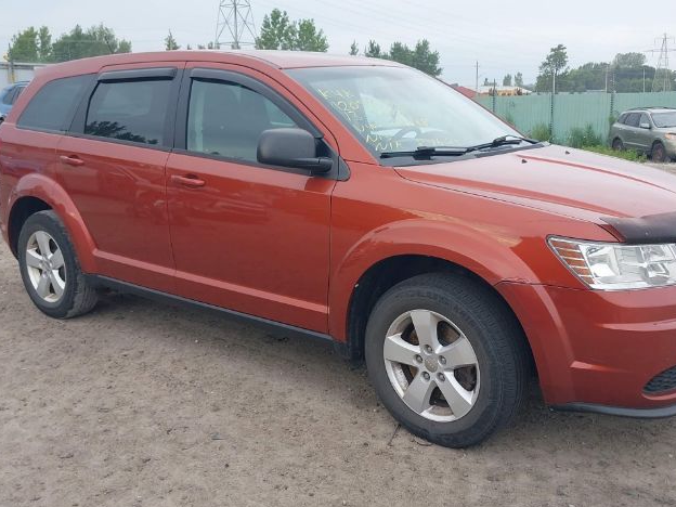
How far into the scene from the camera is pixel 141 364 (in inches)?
182

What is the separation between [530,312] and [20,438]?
2.52 m

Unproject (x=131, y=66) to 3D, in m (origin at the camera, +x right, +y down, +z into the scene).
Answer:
(-1.33, -1.21, 4.83)

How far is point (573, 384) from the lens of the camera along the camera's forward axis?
3.10m

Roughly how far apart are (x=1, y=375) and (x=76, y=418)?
2.93 feet

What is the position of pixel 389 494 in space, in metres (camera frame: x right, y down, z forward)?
(0.21, 1.00, 3.14)

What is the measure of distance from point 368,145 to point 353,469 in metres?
1.55

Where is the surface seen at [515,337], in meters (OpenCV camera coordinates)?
(0.77, 0.36, 3.24)

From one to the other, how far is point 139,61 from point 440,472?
3162 mm

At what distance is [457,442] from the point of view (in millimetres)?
3428

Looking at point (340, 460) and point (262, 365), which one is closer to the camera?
point (340, 460)

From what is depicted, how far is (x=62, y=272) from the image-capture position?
5.38 meters

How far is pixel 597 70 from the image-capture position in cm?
5851

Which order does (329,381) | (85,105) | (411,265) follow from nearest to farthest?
(411,265) → (329,381) → (85,105)

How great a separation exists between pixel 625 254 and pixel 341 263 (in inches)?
51.9

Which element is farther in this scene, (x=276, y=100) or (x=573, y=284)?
(x=276, y=100)

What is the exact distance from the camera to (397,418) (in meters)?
3.66

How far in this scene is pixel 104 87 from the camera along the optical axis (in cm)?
500

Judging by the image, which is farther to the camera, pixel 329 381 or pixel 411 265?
pixel 329 381

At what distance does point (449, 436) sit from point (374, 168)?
1.30 m

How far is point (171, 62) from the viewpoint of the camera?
180 inches

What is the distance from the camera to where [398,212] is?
11.4 feet

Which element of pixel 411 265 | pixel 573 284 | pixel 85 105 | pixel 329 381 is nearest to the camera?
pixel 573 284
